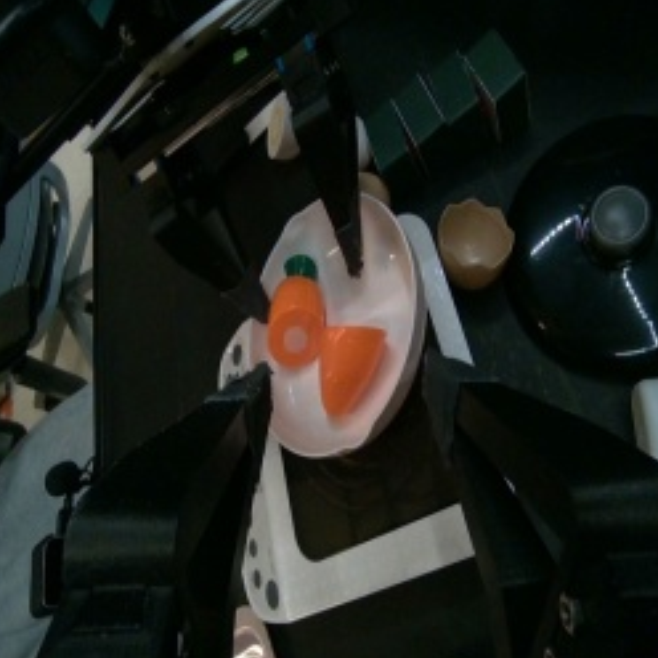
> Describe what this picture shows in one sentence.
Black robot grippers reach around a pale bowl holding two pieces of an orange toy carrot on a dark table, with a glossy black lid, a brown half shell and dark green boxes nearby.
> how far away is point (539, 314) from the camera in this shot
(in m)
0.201 m
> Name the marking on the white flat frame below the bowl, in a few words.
Dark round spots
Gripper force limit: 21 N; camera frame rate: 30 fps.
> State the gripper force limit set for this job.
The gripper force limit is 21 N.
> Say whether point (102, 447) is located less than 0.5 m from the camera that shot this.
yes
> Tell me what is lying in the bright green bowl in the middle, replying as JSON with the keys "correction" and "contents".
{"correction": "The bowl is pale pinkish white, not bright green.", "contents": "two pieces of an orange toy carrot"}
